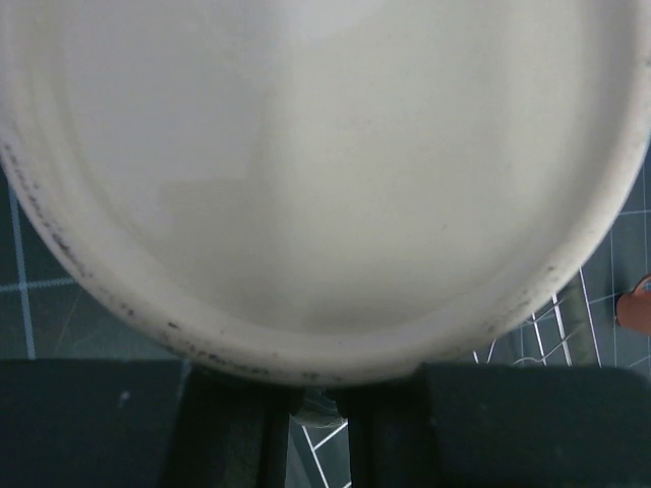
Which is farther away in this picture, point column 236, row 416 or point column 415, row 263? point column 415, row 263
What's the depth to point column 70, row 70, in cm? 7.6 cm
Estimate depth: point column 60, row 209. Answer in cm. 6.9 cm
